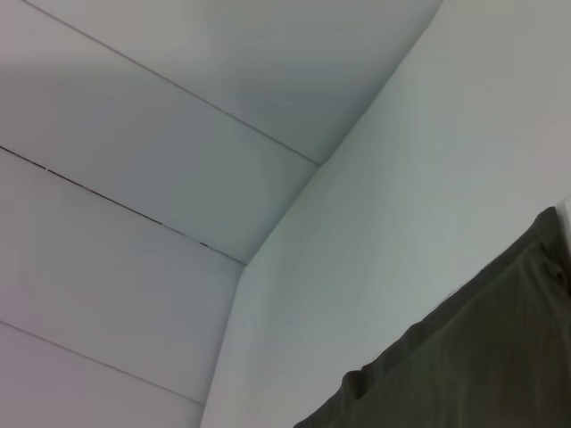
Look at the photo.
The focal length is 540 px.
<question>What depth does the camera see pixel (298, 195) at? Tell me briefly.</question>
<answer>1.159 m from the camera.</answer>
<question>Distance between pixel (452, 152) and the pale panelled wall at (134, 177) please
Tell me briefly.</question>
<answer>It's about 0.769 m.</answer>
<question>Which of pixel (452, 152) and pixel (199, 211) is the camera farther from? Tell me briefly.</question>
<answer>pixel (199, 211)</answer>
